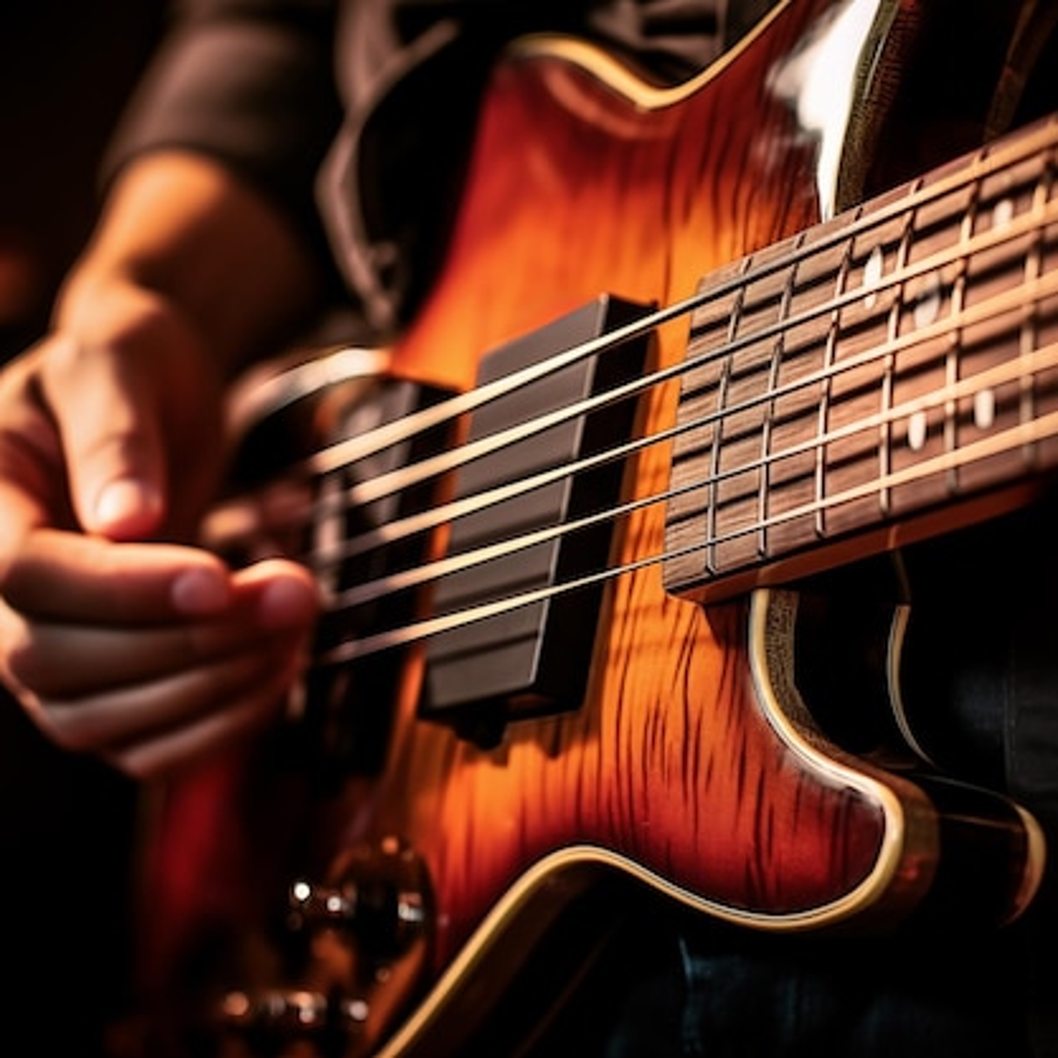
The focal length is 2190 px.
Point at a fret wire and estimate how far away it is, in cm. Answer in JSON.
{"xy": [830, 376], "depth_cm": 41.2}
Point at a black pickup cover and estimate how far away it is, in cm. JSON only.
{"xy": [567, 617], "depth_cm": 46.7}
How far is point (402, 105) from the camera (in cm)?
60.1
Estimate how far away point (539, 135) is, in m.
0.543
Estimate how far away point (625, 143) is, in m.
0.503
